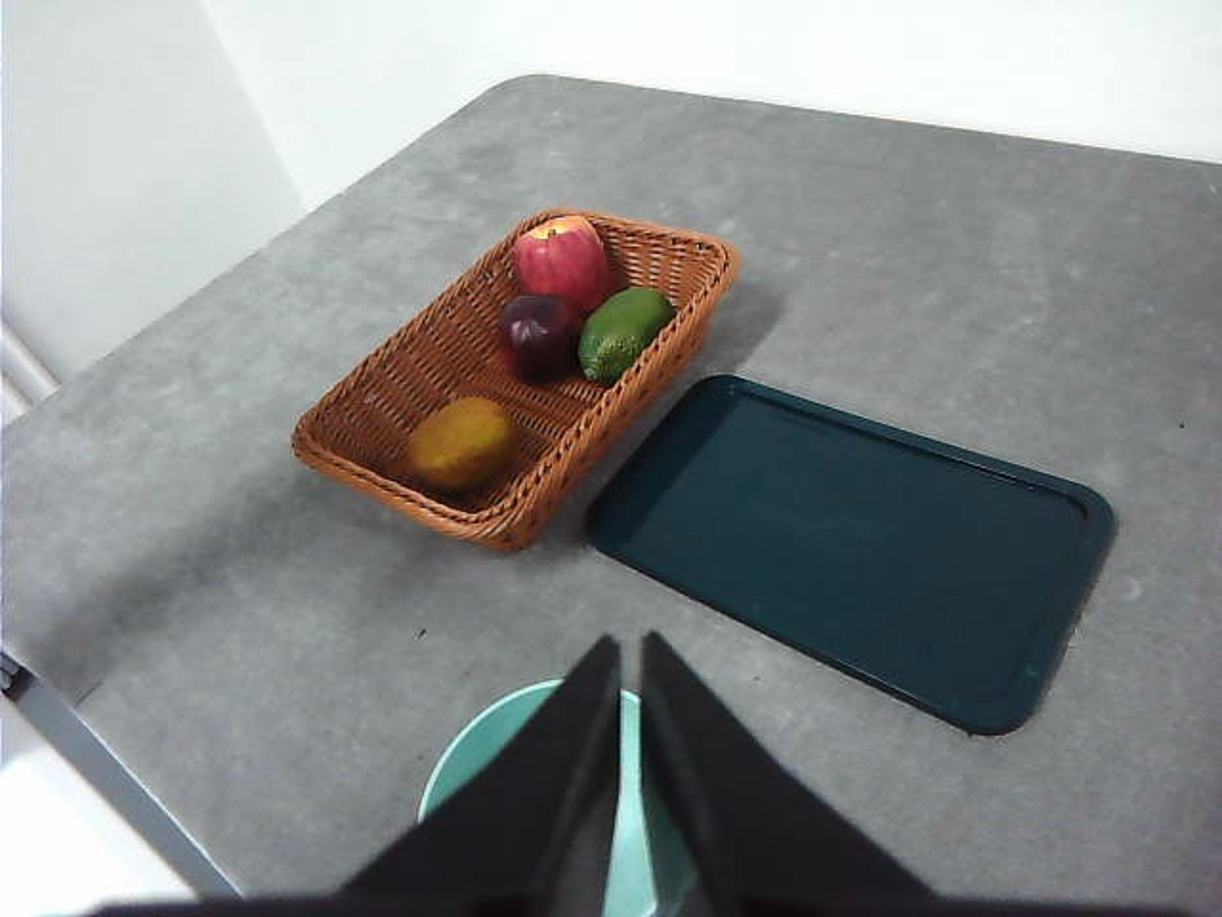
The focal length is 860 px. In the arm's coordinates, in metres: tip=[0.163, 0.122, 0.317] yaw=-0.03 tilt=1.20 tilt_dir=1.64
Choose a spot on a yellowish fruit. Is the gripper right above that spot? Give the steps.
Yellowish fruit: pixel (461, 444)
Where the gripper would land: below the image
Gap right in the image ≈ -0.160 m
Gap up in the image ≈ 0.325 m
Image right, in the arm's axes = (cos(yaw), sin(yaw)) = (cos(-0.03), sin(-0.03)) = (1.000, -0.030)
Image up, in the arm's axes = (-sin(yaw), cos(yaw)) = (0.030, 1.000)
Move = gap right × image right + gap up × image up = -0.160 × (1.000, -0.030) + 0.325 × (0.030, 1.000) = (-0.150, 0.330) m
Target = tip + move = (0.163, 0.122) + (-0.150, 0.330) = (0.013, 0.452) m
Length of the move = √((-0.150)² + 0.330²) = 0.362 m
Lined up (within 0.02 m)? 0.362 ≥ 0.02, so no
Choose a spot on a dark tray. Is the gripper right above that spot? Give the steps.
Dark tray: pixel (860, 547)
Where the gripper would land: below the image
Gap right in the image ≈ 0.068 m
Gap up in the image ≈ 0.248 m
Image right, in the arm's axes = (cos(yaw), sin(yaw)) = (cos(-0.03), sin(-0.03)) = (1.000, -0.030)
Image up, in the arm's axes = (-sin(yaw), cos(yaw)) = (0.030, 1.000)
Move = gap right × image right + gap up × image up = 0.068 × (1.000, -0.030) + 0.248 × (0.030, 1.000) = (0.075, 0.246) m
Target = tip + move = (0.163, 0.122) + (0.075, 0.246) = (0.238, 0.368) m
Length of the move = √(0.075² + 0.246²) = 0.257 m
Lined up (within 0.02 m)? 0.257 ≥ 0.02, so no
